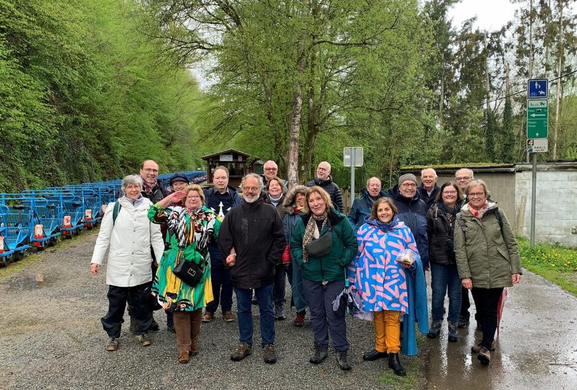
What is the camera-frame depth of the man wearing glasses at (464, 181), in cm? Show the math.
Opposite edges: (464, 168), (464, 197)
Actual span across the line of sight: about 37.3 cm
Span in the image = 197 - 168 = 29 px
Focal length: about 380 px
Distance from the camera = focal length * actual span / span in the image = 380 * 37.3 / 29 = 488.8 cm
